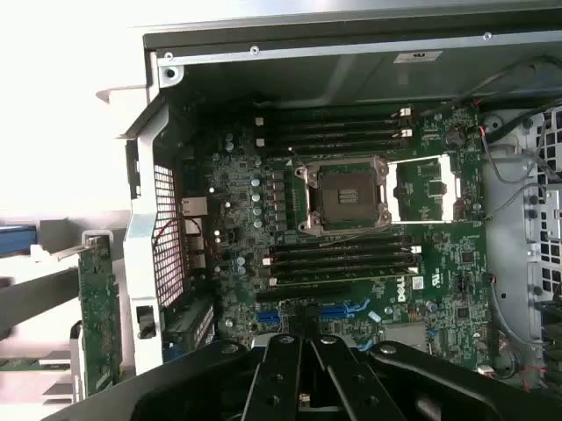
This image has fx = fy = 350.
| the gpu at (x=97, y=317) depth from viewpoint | 30.9 centimeters |
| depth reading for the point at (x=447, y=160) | 30.3 centimeters |
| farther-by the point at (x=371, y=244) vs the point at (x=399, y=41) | 13.4 centimeters |
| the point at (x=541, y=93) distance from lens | 33.0 centimeters |
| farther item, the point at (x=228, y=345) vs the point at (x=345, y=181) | the point at (x=345, y=181) |
